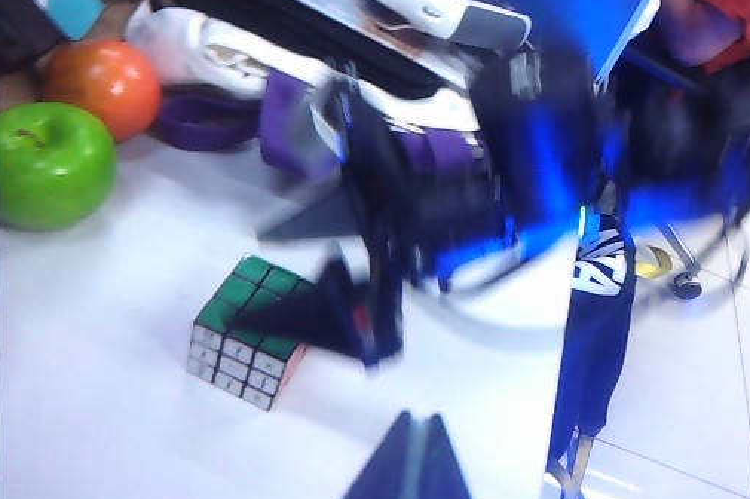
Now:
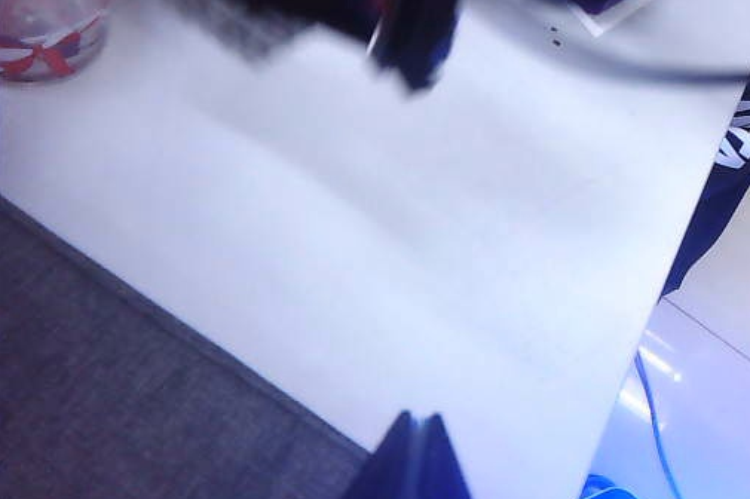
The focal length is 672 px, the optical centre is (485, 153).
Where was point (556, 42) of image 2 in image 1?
hidden
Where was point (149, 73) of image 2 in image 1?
[19, 371]
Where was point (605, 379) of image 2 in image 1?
out of view
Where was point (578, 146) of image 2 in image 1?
[443, 326]
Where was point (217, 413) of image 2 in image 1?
out of view
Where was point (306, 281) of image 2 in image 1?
out of view
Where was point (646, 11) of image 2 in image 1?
hidden
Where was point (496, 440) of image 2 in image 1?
out of view
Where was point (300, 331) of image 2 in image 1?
out of view
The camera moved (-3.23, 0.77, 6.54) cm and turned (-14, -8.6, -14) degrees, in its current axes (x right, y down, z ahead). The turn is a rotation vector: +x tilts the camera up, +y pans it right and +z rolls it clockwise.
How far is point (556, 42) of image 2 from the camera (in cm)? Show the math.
Match in image 1: hidden, so can't triangulate
Depth ≈ 49.0 cm
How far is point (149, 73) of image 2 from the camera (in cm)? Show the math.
Match in image 1: (19, 371)
Lens distortion: small
Without the rotation = (19, 371) rotated by (14, 8.6, 14) degrees = (150, 97)
Disparity in y = 97 - 73 = 24 px
Pixels from centre = 97 - 153 = -56 px
Depth = (focal length · move down - pixels from centre · move ahead) / disparity = (672 · 0.77 - (-56) · 6.54) / 24 = (517.44 - (-366.24)) / 24 = 883.68 / 24 = 36.8 cm
